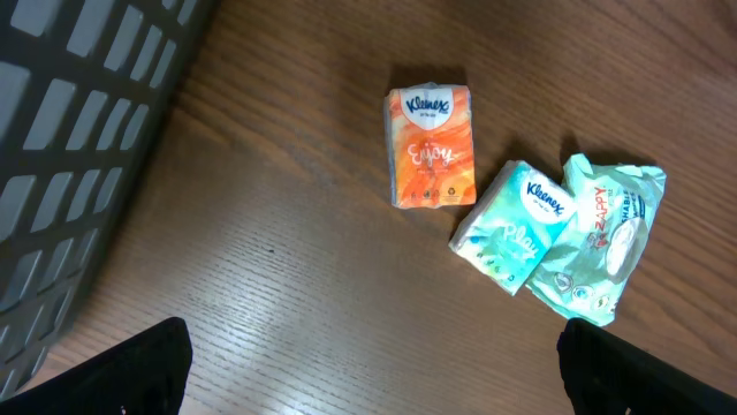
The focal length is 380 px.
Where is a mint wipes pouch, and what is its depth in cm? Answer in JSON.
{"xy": [577, 281], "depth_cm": 24.8}
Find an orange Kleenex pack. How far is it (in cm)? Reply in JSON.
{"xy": [428, 107], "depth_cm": 23.0}
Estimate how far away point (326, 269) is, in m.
0.26
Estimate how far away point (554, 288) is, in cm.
24.5
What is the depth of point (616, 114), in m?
0.27
